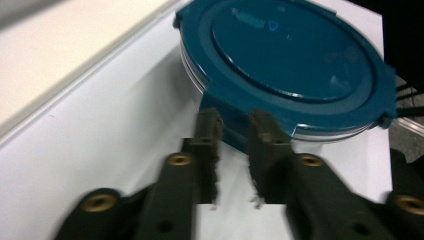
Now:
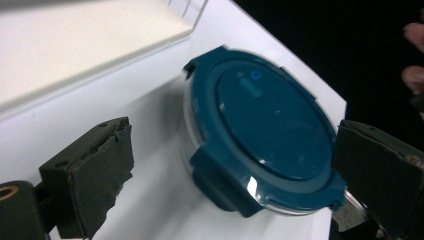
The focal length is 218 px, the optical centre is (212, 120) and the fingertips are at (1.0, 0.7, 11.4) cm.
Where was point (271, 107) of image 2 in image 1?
[280, 33]
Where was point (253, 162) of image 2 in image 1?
[271, 94]
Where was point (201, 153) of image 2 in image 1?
[207, 98]
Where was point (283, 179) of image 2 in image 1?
[312, 104]
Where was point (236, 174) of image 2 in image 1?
[252, 110]
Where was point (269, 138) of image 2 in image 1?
[284, 65]
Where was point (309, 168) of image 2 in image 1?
[342, 86]
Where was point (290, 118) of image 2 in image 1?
[306, 39]
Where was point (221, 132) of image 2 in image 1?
[226, 73]
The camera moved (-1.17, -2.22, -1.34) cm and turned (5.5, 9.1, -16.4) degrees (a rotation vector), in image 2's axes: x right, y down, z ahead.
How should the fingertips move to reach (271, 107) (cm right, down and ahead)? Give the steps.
Match in image 1: (280, 33)
Lens distortion: small
Corrected for the turn = (280, 33) rotated by (-5.5, -9.1, 16.4) degrees = (260, 75)
Parallax in y = 75 − 107 = -32 px
Pixels from centre = 75 − 120 = -45 px
Depth = (focal length × move down − pixels from centre × move ahead) ÷ parallax = (218 × (-2.22) − (-45) × (-1.34)) ÷ (-32) = (-483.96 − 60.3) ÷ (-32) = -544.26 ÷ (-32) = 17.0 cm
Right of the camera = (x − centre x) × depth ÷ focal length = (271 − 212) × 17.0 ÷ 218 = 4.6 cm
Down from the camera = (y − centre y) × depth ÷ focal length = (107 − 120) × 17.0 ÷ 218 = -1.0 cm
Offset = (right, down, depth) − fingertips = (4.6, -1.0, 17.0) − (1.0, 0.7, 11.4) = (3.6, -1.7, 5.6) cm
If I closed now, would that point be between the fingertips? no
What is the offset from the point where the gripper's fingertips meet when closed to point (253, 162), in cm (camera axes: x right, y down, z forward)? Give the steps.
Match in image 1: (271, 94)
Lens distortion: small
Corrected for the turn = (271, 94) rotated by (-5.5, -9.1, 16.4) degrees = (237, 128)
Parallax in y = 128 − 162 = -34 px
Pixels from centre = 128 − 120 = 8 px
Depth = (focal length × move down − pixels from centre × move ahead) ÷ parallax = (218 × (-2.22) − 8 × (-1.34)) ÷ (-34) = (-483.96 − (-10.72)) ÷ (-34) = -473.24 ÷ (-34) = 13.9 cm
Right of the camera = (x − centre x) × depth ÷ focal length = (253 − 212) × 13.9 ÷ 218 = 2.6 cm
Down from the camera = (y − centre y) × depth ÷ focal length = (162 − 120) × 13.9 ÷ 218 = 2.7 cm
Offset = (right, down, depth) − fingertips = (2.6, 2.7, 13.9) − (1.0, 0.7, 11.4) = (1.6, 2.0, 2.5) cm
If I closed now, would that point be between the fingertips? no
